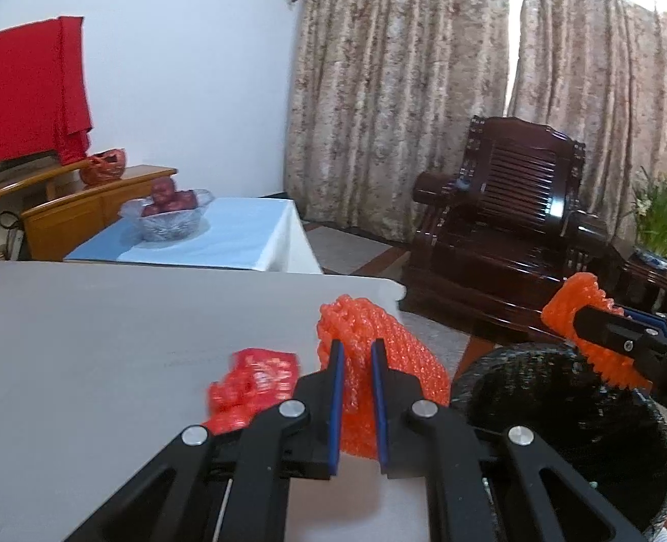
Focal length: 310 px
Can you see a crumpled red printed packet?
Yes.

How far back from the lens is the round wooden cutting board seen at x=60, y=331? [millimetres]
Not found.

Locate the black bag-lined trash bin with one point.
x=569, y=429

Is there a blue-clothed side table in view?
Yes.

How far do you reckon point x=232, y=33 is from the dark carved wooden armchair seen at x=508, y=235? [millimetres]
~2250 millimeters.

Which has more distance from the camera: point x=440, y=20 or point x=152, y=251?
Point x=440, y=20.

